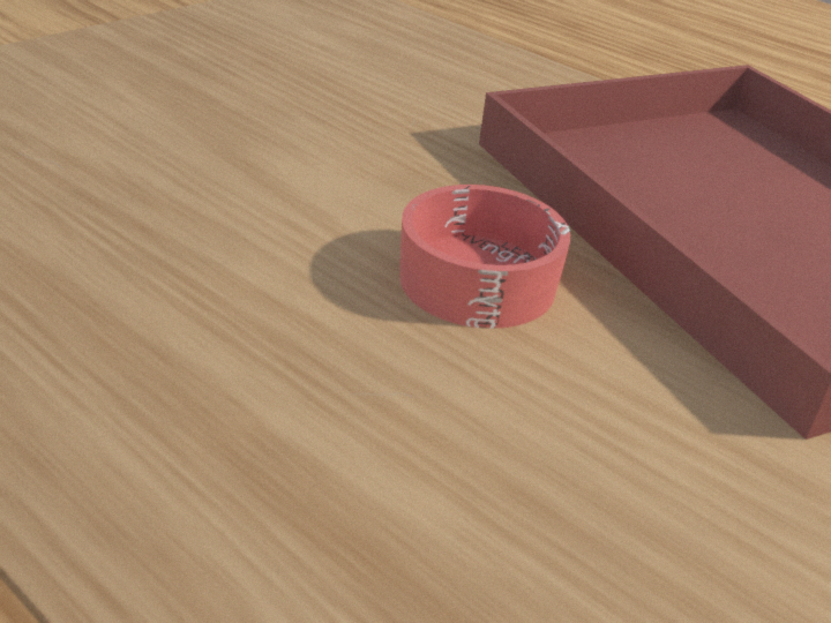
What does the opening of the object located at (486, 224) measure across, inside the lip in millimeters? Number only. 53
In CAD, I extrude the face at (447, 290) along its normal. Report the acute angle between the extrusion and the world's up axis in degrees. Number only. 87
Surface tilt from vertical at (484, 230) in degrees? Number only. 4
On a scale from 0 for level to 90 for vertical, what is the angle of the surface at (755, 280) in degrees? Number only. 0
